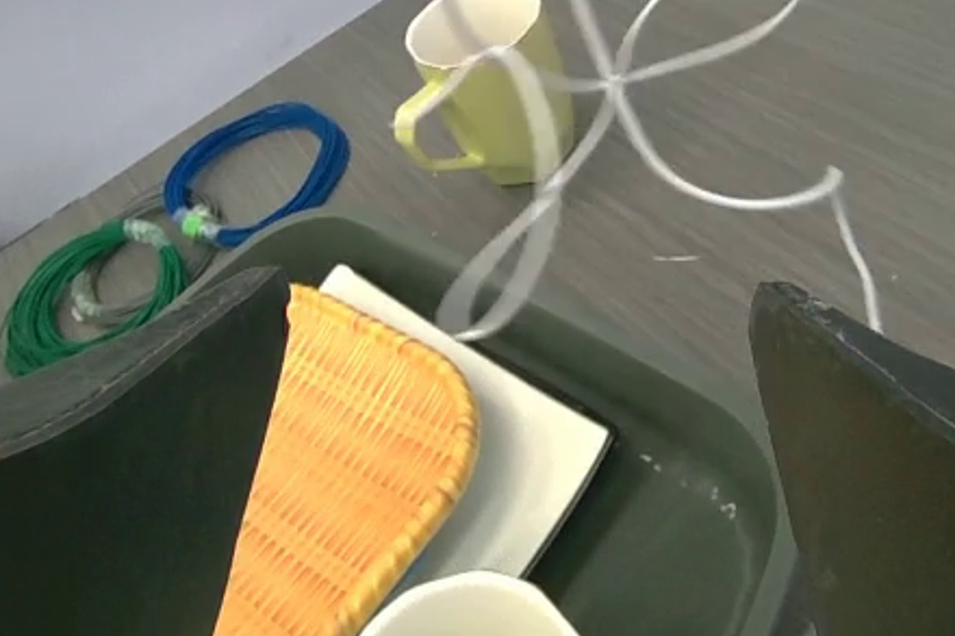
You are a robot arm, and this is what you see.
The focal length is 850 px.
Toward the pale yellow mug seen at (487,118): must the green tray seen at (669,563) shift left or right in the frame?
left
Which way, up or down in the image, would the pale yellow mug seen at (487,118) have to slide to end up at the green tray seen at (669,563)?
down
